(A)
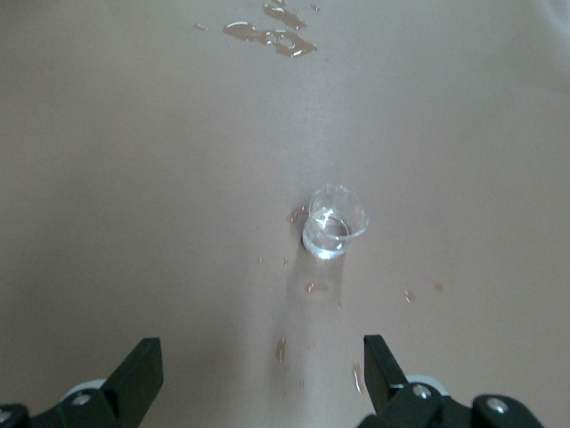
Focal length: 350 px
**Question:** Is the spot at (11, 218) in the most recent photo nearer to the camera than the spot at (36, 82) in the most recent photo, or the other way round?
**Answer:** The spot at (11, 218) in the most recent photo

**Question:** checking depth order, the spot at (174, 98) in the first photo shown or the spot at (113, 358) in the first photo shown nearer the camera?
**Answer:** The spot at (113, 358) in the first photo shown

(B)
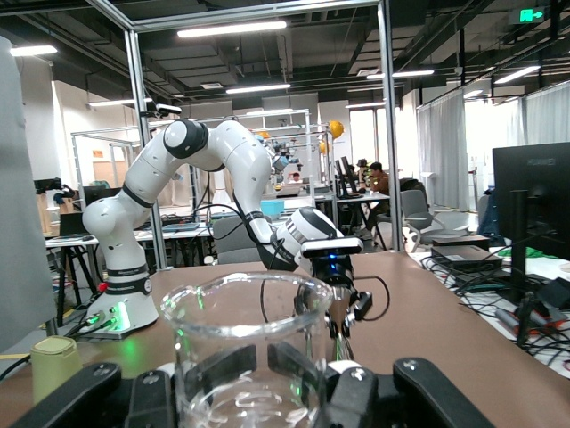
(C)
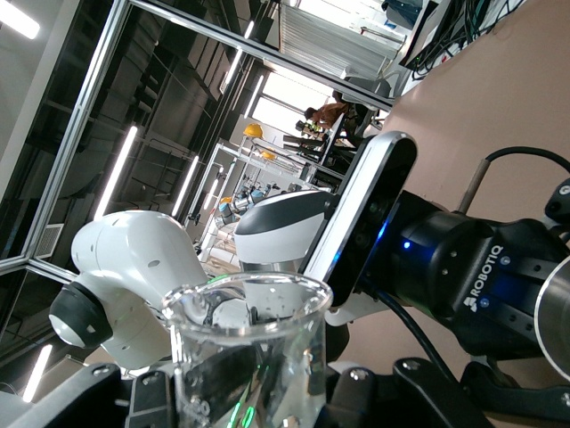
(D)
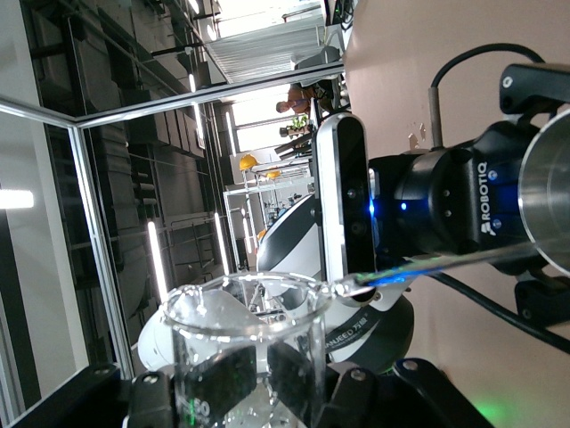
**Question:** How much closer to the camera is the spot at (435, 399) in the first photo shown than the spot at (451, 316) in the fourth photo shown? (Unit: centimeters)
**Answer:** 60.9 centimetres

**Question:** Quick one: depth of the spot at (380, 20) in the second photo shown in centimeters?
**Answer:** 147.0 centimetres

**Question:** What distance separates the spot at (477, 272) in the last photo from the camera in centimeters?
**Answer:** 55.8 centimetres

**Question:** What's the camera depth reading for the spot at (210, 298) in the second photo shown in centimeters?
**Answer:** 12.8 centimetres

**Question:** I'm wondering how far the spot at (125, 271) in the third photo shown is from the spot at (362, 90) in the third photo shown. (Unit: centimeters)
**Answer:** 120.6 centimetres

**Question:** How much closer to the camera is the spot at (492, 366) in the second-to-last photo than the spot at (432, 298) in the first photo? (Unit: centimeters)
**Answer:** 14.2 centimetres

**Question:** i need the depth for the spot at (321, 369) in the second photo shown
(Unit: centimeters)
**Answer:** 10.2 centimetres

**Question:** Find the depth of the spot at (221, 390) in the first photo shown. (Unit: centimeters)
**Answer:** 26.0 centimetres

